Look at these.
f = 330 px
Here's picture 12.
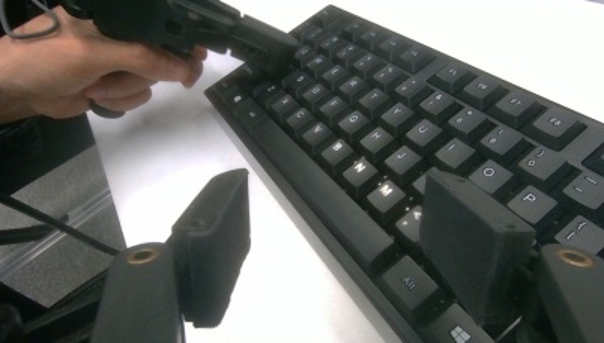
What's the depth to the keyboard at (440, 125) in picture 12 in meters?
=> 0.167
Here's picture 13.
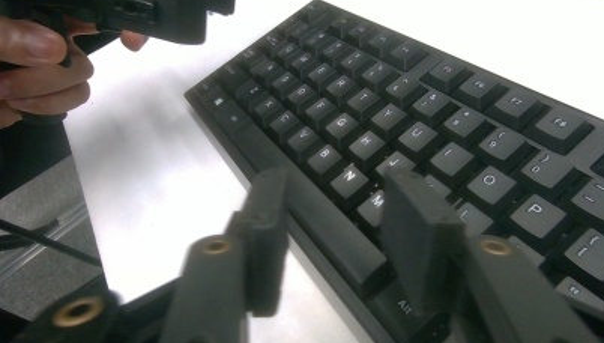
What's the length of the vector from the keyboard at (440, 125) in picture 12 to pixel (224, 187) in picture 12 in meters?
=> 0.125
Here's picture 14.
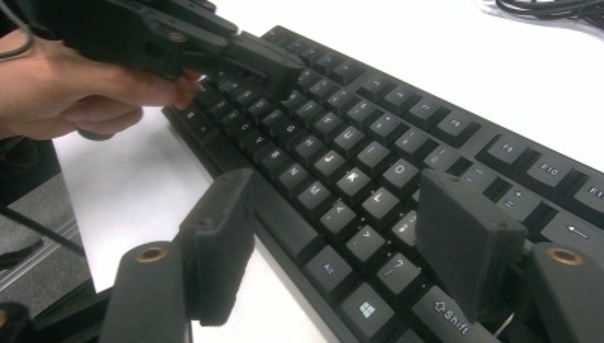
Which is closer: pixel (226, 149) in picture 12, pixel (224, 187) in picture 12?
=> pixel (224, 187) in picture 12
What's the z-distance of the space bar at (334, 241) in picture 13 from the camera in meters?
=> 0.136
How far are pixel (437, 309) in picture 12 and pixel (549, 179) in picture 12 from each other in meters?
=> 0.070
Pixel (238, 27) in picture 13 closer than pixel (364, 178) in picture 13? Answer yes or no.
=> no
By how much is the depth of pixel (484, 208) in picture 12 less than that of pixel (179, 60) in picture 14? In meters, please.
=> 0.084
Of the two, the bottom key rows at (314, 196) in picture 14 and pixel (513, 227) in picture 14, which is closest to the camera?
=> pixel (513, 227) in picture 14
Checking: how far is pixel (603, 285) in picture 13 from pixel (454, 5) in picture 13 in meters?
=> 0.203
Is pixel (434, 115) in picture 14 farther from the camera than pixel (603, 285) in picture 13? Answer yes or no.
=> yes
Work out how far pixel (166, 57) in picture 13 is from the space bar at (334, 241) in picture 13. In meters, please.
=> 0.258
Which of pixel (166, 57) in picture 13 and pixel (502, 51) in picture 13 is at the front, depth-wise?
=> pixel (502, 51) in picture 13
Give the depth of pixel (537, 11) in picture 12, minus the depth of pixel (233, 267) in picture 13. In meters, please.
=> 0.161
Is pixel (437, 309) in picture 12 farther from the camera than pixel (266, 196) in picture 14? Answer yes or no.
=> no
